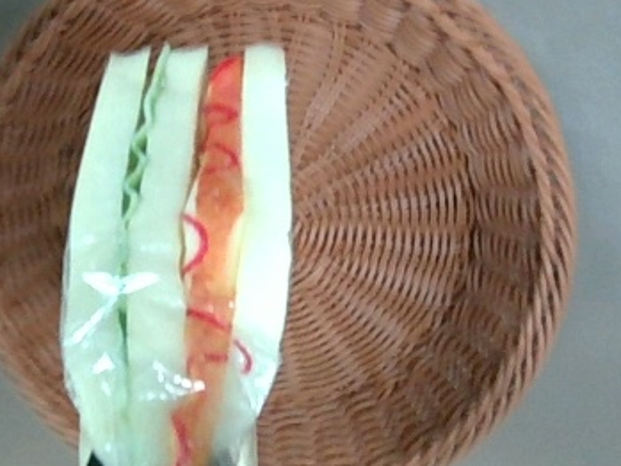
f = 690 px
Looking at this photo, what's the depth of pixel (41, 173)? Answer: 35.1cm
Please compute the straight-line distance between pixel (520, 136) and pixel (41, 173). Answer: 23.7cm
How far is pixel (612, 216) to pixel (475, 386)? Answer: 11.6cm
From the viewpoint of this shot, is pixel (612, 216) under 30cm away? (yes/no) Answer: no
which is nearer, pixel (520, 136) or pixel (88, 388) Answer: pixel (88, 388)
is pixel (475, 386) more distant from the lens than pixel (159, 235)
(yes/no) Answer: yes
